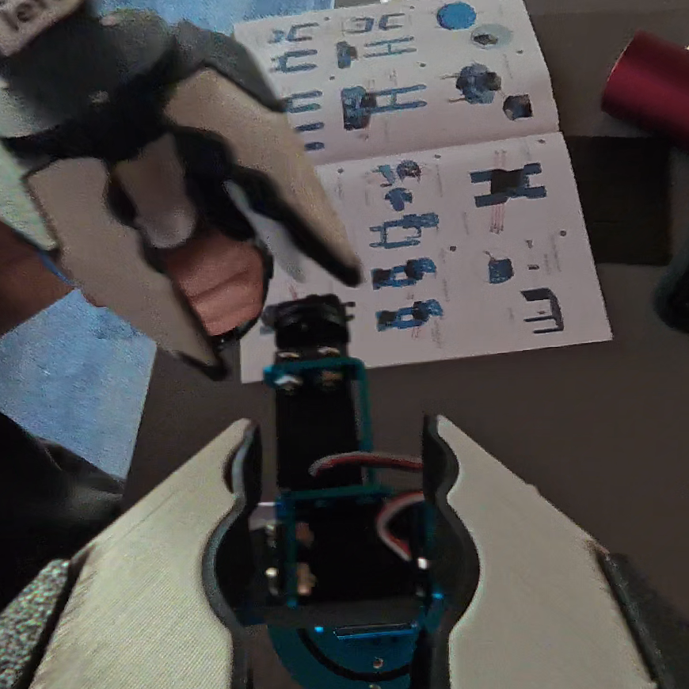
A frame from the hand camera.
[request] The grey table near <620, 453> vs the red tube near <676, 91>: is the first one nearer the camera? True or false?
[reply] true
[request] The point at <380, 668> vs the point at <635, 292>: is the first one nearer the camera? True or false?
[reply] true
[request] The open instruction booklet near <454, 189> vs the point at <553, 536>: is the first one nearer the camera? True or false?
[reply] false
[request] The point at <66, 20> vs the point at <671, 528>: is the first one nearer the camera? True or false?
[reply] true
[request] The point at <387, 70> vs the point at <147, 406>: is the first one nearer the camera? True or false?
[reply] false
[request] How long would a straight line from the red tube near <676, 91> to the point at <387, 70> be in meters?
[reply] About 0.253 m apart.
